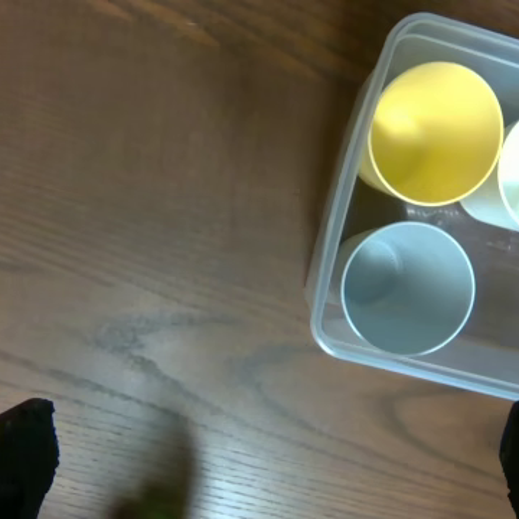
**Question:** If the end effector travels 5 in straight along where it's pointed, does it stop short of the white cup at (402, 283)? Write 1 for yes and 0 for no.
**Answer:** 1

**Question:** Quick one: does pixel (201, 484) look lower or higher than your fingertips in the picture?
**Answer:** lower

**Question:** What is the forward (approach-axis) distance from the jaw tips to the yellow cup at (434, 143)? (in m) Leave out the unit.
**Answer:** 0.259

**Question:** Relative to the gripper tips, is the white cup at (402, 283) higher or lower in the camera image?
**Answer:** higher

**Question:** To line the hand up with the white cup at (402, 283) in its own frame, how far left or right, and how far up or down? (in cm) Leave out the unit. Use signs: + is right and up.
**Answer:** [+9.4, -9.3]

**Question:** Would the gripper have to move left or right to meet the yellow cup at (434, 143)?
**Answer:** right

